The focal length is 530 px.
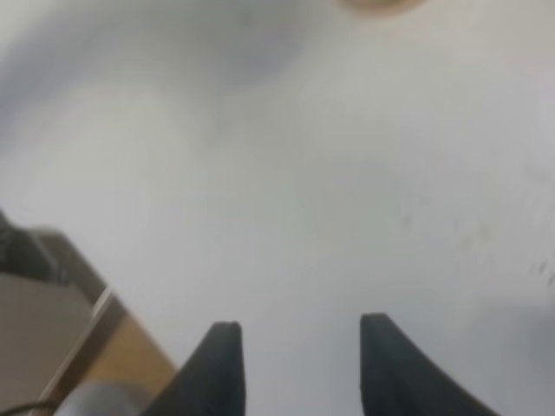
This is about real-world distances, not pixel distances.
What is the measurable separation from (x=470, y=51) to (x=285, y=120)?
0.320 feet

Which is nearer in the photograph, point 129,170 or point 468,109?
point 468,109

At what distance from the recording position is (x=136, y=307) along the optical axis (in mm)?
306

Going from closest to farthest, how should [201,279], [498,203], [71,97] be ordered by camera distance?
[498,203] < [201,279] < [71,97]

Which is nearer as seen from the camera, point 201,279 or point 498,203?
point 498,203

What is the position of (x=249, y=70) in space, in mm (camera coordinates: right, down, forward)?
(-18, -81, 312)

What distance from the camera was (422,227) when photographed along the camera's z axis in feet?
0.772

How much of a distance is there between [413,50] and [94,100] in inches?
8.86

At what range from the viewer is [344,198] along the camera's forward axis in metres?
0.259

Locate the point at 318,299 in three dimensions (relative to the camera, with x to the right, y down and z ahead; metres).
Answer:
(0.019, 0.043, 0.252)

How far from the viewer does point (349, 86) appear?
274 millimetres

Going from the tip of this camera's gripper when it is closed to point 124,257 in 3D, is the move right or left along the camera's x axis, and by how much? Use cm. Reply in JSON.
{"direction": "left", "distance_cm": 9.6}

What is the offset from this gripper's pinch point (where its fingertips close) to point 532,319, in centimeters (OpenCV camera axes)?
(9.4, 1.3, 8.4)

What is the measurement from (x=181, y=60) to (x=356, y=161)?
15.0 centimetres

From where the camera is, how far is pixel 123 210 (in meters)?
0.332

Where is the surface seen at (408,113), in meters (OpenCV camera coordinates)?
(0.062, -0.046, 0.254)

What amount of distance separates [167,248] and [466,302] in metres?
0.168

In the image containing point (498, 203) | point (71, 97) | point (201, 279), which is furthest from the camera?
point (71, 97)

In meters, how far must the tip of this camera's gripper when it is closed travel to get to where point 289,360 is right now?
0.137

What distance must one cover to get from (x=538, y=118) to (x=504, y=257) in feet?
0.202

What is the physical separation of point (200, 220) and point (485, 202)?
0.152m

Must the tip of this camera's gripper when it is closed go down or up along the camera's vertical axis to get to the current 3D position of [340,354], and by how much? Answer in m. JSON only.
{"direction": "down", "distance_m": 0.036}

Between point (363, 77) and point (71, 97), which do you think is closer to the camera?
point (363, 77)

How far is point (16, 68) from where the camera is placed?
431 millimetres

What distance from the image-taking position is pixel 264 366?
0.256 m

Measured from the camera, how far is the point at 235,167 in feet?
0.975

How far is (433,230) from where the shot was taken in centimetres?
23.3
